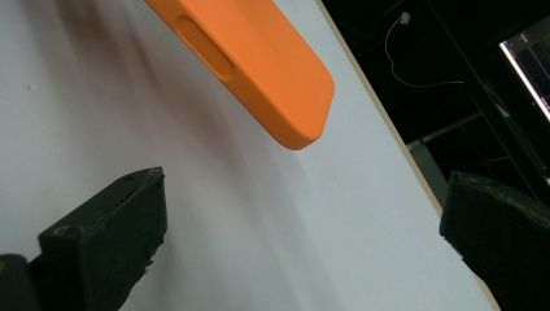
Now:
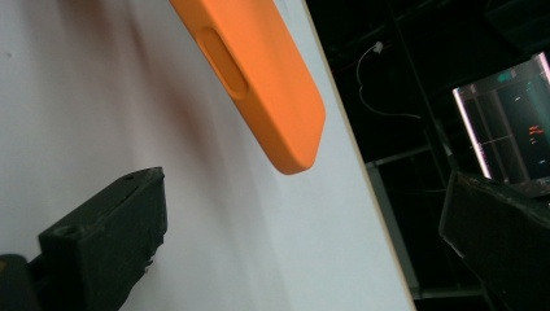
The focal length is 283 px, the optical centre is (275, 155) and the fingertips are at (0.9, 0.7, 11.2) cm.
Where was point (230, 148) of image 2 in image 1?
[247, 141]
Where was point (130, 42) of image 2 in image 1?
[137, 59]
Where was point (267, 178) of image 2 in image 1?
[292, 166]
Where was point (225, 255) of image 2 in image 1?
[257, 247]
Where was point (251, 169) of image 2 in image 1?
[273, 158]
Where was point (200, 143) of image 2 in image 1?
[216, 139]
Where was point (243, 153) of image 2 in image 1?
[262, 144]
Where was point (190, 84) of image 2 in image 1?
[199, 88]
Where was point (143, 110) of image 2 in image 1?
[155, 118]
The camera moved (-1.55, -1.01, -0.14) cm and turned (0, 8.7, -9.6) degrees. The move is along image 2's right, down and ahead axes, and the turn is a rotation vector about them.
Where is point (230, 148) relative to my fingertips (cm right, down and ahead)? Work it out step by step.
Same point in image 1: (247, 141)
Lens distortion: small
Corrected for the turn = (247, 141) rotated by (0, -8.7, 9.6) degrees = (206, 132)
Shift in x = 206 - 230 = -24 px
Pixels from centre = 206 - 275 = -69 px
Depth = (focal length * move right - pixels from centre * move ahead) / shift = (283 * (-1.55) - (-69) * (-0.14)) / (-24) = (-438.65 - 9.66) / (-24) = -448.31 / (-24) = 18.7 cm
Right of the camera = (x - centre x) * depth / focal length = (230 - 275) * 18.7 / 283 = -3.0 cm
Down from the camera = (y - centre y) * depth / focal length = (148 - 155) * 18.7 / 283 = -0.5 cm
From the fingertips = (right, down, depth) - fingertips = (-3.0, -0.5, 18.7) - (0.9, 0.7, 11.2) = (-3.9, -1.2, 7.5) cm
Between the fingers? no
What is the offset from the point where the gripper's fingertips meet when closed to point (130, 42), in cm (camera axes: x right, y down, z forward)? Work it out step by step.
Same point in image 1: (137, 59)
Lens distortion: small
Corrected for the turn = (137, 59) rotated by (0, -8.7, 9.6) degrees = (100, 23)
Shift in x = 100 - 130 = -30 px
Pixels from centre = 100 - 275 = -175 px
Depth = (focal length * move right - pixels from centre * move ahead) / shift = (283 * (-1.55) - (-175) * (-0.14)) / (-30) = (-438.65 - 24.5) / (-30) = -463.15 / (-30) = 15.4 cm
Right of the camera = (x - centre x) * depth / focal length = (130 - 275) * 15.4 / 283 = -7.9 cm
Down from the camera = (y - centre y) * depth / focal length = (42 - 155) * 15.4 / 283 = -6.1 cm
From the fingertips = (right, down, depth) - fingertips = (-7.9, -6.1, 15.4) - (0.9, 0.7, 11.2) = (-8.8, -6.8, 4.2) cm
Between the fingers? no
